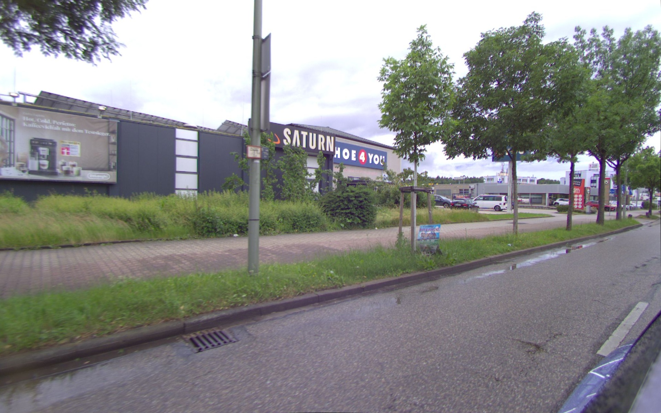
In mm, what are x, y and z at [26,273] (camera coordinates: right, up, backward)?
(-5203, -1176, -5932)

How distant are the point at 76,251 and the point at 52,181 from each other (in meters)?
11.8

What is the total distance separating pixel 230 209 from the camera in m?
11.8

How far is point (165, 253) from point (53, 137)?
13286 millimetres

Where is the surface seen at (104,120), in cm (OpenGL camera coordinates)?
(-1151, 411, -1778)

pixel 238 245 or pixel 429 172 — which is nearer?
pixel 238 245

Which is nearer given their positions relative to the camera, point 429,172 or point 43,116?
point 43,116

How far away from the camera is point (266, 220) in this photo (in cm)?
1235

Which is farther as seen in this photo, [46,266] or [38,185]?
[38,185]

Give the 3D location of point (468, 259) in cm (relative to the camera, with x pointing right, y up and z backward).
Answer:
(357, -138, -858)

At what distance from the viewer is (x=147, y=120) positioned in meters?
23.4

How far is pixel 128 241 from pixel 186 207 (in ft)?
8.04

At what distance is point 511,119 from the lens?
11039 millimetres

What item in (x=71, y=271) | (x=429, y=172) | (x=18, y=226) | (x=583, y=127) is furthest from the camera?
(x=429, y=172)

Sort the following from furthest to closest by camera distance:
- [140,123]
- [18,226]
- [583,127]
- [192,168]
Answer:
[192,168] > [140,123] > [583,127] > [18,226]

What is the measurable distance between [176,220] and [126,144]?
35.2ft

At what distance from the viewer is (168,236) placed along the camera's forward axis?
10118mm

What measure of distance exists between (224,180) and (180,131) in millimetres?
3872

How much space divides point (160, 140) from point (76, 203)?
9.92 metres

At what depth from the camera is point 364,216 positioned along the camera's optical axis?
15456mm

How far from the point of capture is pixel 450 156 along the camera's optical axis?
43.9 feet

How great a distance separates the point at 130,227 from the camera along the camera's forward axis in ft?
32.6

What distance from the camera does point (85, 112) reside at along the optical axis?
20.3m
